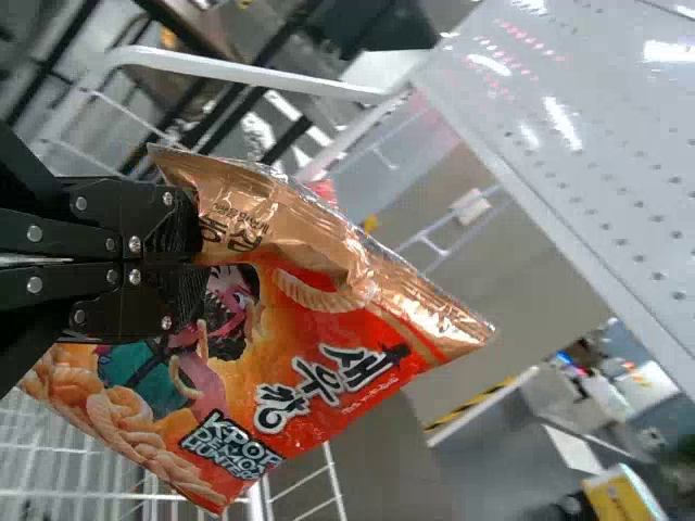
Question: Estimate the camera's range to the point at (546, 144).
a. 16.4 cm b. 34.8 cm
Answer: b.

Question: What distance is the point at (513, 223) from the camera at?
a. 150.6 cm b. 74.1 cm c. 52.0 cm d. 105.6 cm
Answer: a.

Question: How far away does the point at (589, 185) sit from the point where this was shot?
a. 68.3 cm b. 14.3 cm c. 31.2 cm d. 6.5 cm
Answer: c.

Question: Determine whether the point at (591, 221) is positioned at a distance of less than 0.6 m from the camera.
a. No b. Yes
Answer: b.

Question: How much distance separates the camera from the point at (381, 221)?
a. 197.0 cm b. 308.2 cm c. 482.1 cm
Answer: a.

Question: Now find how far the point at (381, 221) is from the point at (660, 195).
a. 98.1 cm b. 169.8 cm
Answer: b.

